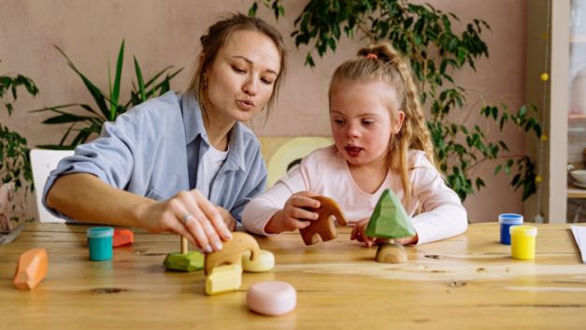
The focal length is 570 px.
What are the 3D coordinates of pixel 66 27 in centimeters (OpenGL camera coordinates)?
(-138, 84, -349)

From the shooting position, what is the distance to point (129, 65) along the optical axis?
11.4 feet

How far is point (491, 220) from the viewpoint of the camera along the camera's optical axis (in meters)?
3.57

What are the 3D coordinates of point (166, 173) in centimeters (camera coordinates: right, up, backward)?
(-40, -3, -181)

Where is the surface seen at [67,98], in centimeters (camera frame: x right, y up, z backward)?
(-139, 41, -352)

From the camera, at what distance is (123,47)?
3.37m

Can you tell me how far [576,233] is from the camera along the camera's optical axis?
4.80 feet

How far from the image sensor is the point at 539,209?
3.12 metres

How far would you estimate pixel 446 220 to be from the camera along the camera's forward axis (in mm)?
1427

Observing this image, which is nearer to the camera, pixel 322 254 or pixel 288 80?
pixel 322 254

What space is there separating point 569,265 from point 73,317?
96 cm

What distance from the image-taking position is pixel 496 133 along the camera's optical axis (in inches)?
134

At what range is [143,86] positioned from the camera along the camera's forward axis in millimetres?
3156

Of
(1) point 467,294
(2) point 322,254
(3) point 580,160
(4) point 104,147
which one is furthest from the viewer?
(3) point 580,160

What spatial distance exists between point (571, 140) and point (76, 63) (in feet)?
9.41

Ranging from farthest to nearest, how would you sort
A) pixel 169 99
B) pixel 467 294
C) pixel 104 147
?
pixel 169 99
pixel 104 147
pixel 467 294

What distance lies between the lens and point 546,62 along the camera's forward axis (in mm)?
3005

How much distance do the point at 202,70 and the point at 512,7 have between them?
2228 millimetres

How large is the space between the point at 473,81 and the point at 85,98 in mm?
2353

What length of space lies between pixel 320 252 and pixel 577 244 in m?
0.62

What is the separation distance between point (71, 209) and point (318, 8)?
2.11 m

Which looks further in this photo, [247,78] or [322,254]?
[247,78]
